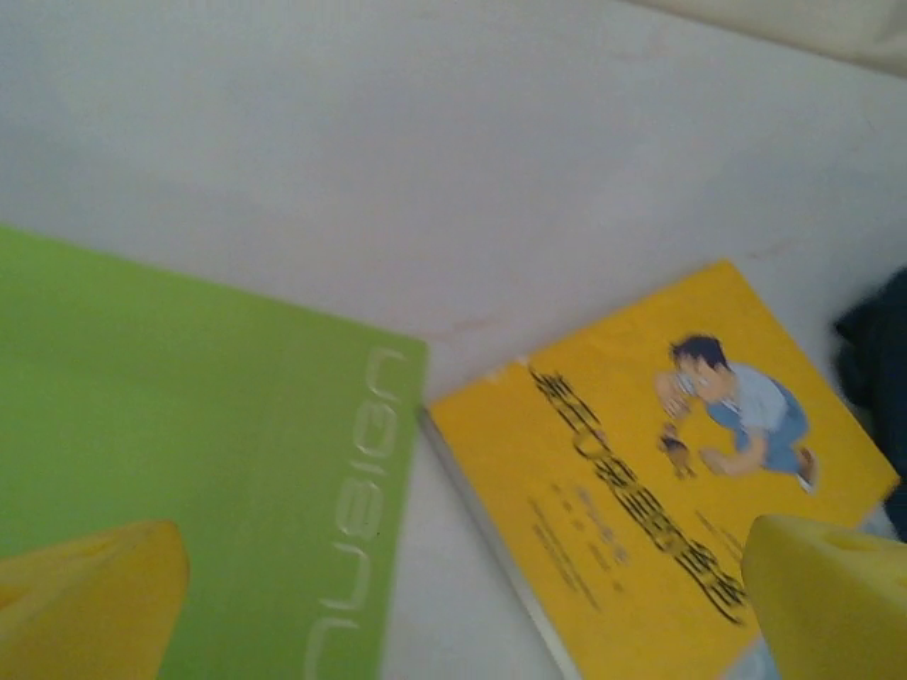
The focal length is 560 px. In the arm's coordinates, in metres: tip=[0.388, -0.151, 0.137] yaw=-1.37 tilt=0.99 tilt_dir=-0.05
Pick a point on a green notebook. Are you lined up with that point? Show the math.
Green notebook: pixel (186, 469)
Going straight down, the gripper lands at: (344, 594)
Error right in the picture: about -0.058 m
Error up in the picture: about 0.038 m
Picture right, in the arm's axes = (cos(yaw), sin(yaw)) = (cos(-1.37), sin(-1.37)) = (0.199, -0.980)
Picture up, in the arm's axes = (-sin(yaw), cos(yaw)) = (0.980, 0.199)
Move = error right * picture right + error up * picture up = -0.058 * (0.199, -0.980) + 0.038 * (0.980, 0.199) = (0.026, 0.064) m
New position = tip + move = (0.388, -0.151) + (0.026, 0.064) = (0.414, -0.087) m
Distance to move = sqrt(0.026^2 + 0.064^2) = 0.069 m
Lined up (within 0.02 m)? 0.069 >= 0.02, so no
